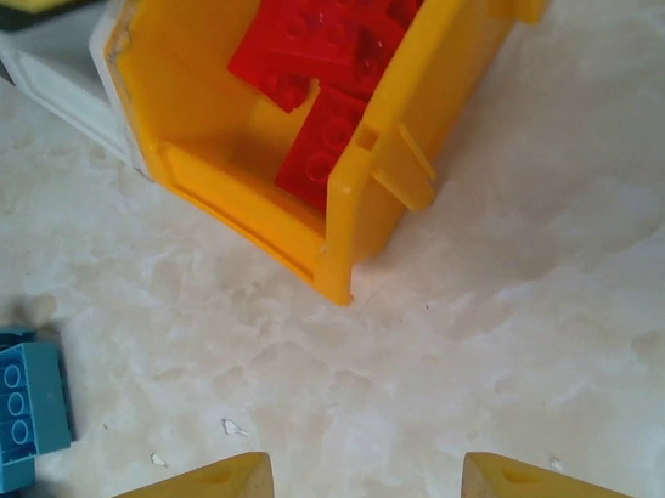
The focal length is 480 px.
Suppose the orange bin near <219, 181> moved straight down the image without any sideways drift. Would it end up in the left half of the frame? yes
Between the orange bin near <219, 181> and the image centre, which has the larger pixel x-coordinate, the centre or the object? the centre
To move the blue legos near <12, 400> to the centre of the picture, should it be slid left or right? right
